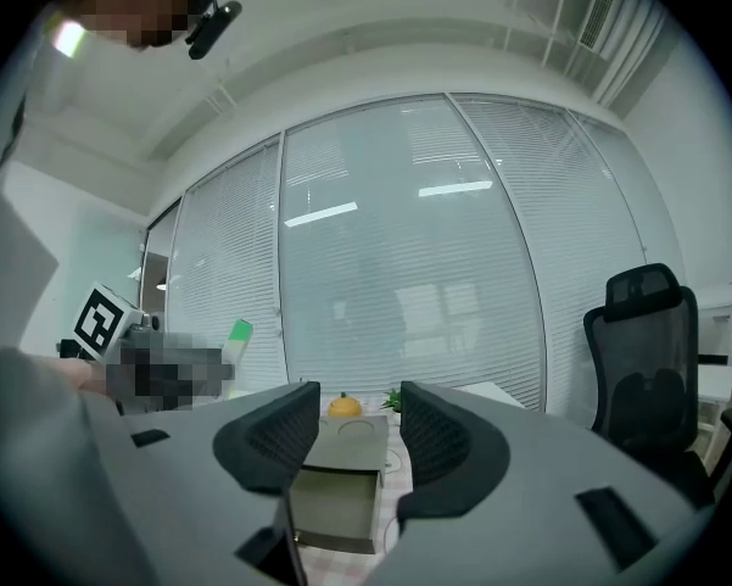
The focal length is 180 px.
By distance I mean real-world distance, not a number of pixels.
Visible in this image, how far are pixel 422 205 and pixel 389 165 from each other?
27.7 cm

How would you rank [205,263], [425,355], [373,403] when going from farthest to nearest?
[205,263] > [425,355] > [373,403]

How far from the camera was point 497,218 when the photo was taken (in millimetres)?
657

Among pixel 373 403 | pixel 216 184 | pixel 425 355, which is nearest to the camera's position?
pixel 373 403

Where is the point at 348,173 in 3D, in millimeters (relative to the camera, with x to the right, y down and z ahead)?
(-82, -586, 807)

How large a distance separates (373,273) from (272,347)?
1.835 feet

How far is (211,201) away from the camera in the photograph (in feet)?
3.320

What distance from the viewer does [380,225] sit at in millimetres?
743

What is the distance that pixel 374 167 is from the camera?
2.576 feet

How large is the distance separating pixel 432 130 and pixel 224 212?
4.369ft

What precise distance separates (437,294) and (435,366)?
0.891ft

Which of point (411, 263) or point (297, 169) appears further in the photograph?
point (297, 169)

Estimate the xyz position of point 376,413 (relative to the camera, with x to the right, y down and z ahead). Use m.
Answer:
(0.035, 0.374, 0.511)

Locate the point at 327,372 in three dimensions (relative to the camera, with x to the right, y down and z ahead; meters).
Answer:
(-0.158, 0.324, 0.709)

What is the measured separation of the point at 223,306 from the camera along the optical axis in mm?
847

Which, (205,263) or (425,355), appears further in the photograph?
(205,263)

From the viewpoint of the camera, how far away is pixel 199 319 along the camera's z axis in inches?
34.51

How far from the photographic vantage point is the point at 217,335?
83.3 centimetres

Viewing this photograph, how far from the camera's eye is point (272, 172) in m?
0.924

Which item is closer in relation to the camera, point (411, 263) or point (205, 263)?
point (411, 263)

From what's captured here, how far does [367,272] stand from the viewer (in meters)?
0.729

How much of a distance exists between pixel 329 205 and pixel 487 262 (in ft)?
2.395

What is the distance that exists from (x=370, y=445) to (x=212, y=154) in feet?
7.399
